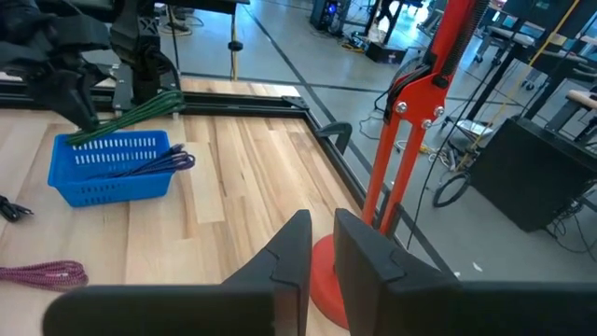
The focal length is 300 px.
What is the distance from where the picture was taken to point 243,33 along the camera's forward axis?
404.6cm

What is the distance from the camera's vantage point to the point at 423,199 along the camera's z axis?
2107 mm

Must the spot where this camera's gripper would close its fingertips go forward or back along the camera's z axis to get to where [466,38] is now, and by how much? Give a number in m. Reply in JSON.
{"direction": "forward", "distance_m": 0.114}

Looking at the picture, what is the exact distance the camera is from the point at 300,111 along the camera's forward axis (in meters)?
0.778

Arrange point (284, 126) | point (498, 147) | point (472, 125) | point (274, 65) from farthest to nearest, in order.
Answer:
point (274, 65) → point (472, 125) → point (498, 147) → point (284, 126)

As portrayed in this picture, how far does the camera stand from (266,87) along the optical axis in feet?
2.869

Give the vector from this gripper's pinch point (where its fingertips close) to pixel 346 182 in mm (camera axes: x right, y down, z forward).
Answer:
(91, 8, 507)

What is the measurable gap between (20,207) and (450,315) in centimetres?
52.0

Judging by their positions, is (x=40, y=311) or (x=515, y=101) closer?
(x=40, y=311)

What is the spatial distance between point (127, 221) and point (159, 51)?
0.336 m

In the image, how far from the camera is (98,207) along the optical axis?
1.424 ft

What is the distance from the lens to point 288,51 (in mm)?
3884

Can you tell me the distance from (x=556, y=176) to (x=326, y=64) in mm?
2705

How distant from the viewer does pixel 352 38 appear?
4681 mm

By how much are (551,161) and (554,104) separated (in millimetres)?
1063

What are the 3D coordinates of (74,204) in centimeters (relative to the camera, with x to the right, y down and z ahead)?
(-31.0, 4.9, 41.7)

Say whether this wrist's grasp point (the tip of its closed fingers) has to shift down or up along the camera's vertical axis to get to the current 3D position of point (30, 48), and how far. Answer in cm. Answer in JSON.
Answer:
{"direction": "up", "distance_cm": 15.2}

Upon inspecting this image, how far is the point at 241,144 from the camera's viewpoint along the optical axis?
0.637 meters

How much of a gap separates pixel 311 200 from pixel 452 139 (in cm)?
274.8

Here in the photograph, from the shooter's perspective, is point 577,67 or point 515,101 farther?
point 515,101

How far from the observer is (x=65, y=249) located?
37.6cm

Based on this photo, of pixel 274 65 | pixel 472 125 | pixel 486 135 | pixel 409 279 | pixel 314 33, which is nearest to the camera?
pixel 409 279

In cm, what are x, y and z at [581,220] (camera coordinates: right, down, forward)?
(224.8, 40.4, 236.2)

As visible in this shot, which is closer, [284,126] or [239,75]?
[284,126]

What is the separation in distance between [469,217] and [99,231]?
2.235 metres

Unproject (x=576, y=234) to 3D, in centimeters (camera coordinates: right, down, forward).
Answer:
(205.7, 48.0, 220.4)

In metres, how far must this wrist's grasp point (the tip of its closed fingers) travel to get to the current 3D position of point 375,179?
0.211
